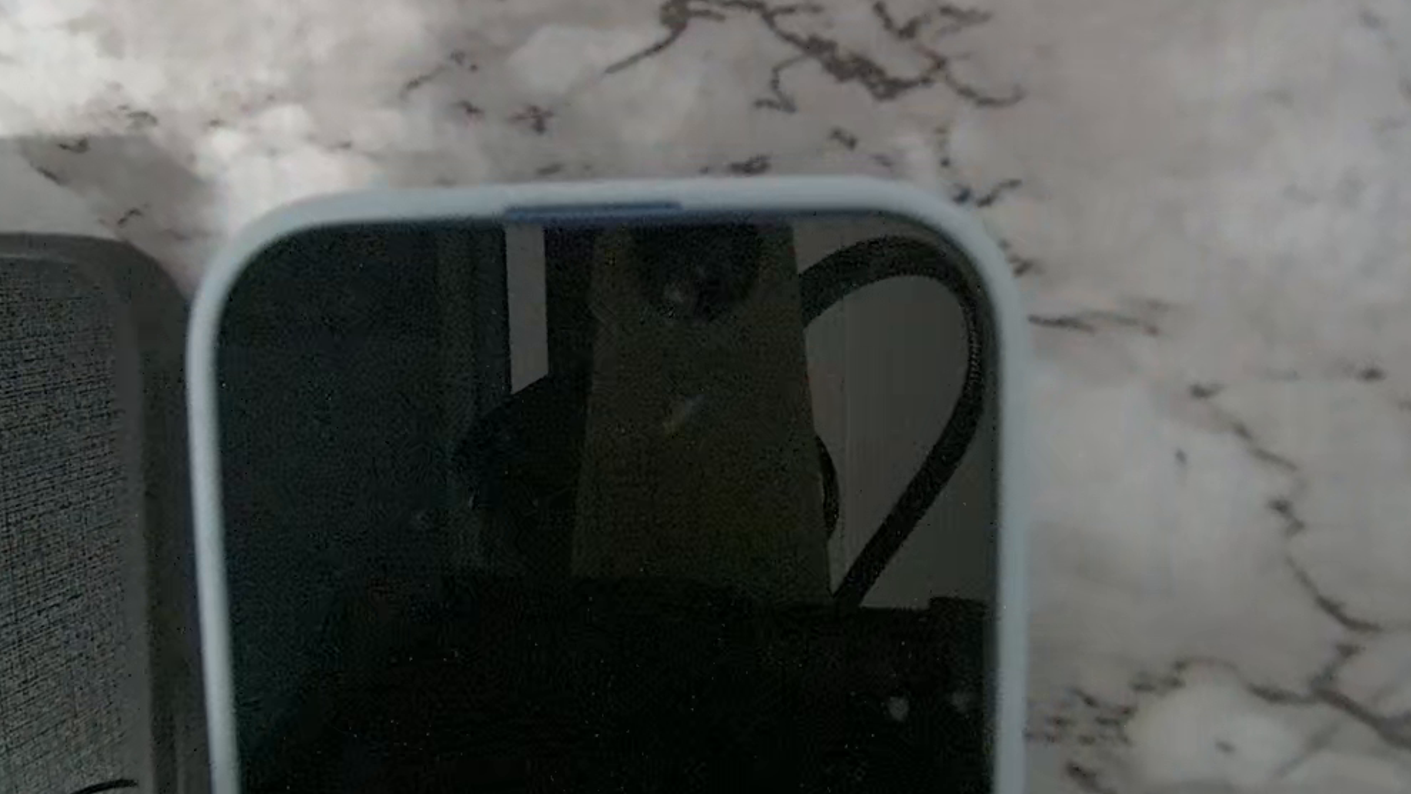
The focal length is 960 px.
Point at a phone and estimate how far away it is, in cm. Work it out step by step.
Position in the image: (609, 557)
Edge pixels: (209, 709), (1020, 709)
Size in the image = 1020 - 209 = 811 px
Physical size: about 7.6 cm
Distance = focal length * physical size / size in the image = 960 * 7.6 / 811 = 9.0 cm
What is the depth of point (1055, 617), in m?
0.10
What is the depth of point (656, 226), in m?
0.09
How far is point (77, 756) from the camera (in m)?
0.12
